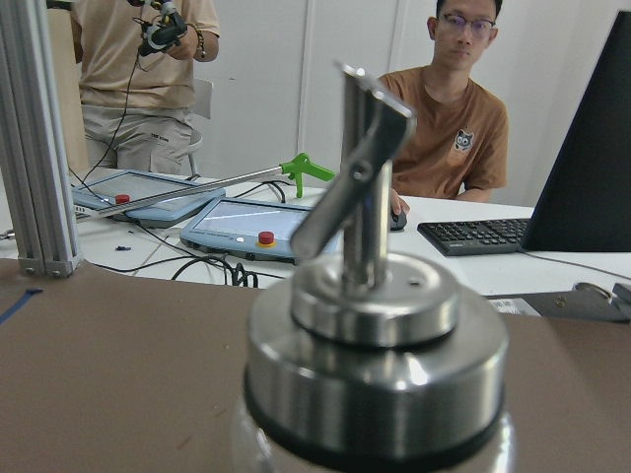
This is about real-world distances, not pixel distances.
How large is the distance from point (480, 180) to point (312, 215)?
4.562 ft

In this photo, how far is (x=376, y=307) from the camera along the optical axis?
0.541 feet

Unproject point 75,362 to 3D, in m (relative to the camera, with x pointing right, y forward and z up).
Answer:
(-0.229, 0.433, -0.121)

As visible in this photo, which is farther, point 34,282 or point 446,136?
point 446,136

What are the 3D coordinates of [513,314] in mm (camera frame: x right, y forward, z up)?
(241, 560, -98)

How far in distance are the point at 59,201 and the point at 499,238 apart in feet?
2.69

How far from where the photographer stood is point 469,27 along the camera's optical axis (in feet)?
4.15

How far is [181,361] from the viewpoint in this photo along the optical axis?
44.5cm

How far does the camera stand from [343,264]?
18.7cm

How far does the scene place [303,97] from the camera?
2343mm

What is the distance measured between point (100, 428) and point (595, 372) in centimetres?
47.7

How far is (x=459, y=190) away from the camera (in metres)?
1.52

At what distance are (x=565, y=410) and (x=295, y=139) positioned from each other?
7.046 feet

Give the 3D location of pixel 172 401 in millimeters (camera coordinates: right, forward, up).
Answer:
(-126, 398, -146)

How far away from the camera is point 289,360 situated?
16.8 centimetres

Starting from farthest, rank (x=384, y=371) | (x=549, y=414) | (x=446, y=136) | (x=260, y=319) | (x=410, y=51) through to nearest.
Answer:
(x=410, y=51) > (x=446, y=136) > (x=549, y=414) > (x=260, y=319) > (x=384, y=371)

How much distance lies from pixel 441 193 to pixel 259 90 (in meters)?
1.27

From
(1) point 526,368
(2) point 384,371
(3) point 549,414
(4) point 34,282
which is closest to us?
(2) point 384,371

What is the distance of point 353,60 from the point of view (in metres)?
2.26

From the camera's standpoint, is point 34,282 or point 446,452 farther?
point 34,282

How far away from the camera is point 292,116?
2.39 meters

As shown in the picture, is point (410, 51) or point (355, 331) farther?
point (410, 51)

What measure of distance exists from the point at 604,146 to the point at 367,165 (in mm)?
533
